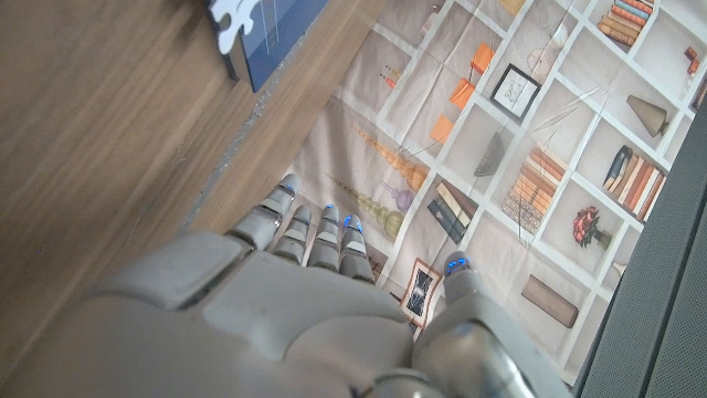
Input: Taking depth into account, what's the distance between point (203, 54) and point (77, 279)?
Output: 6.2 inches
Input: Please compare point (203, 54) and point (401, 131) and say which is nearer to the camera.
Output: Point (203, 54)
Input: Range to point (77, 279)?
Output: 6.3 inches
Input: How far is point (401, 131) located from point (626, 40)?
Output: 25.1 inches
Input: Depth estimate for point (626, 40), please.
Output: 24.8 inches
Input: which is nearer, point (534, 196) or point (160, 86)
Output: Point (160, 86)
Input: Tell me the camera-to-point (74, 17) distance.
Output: 3.7 inches
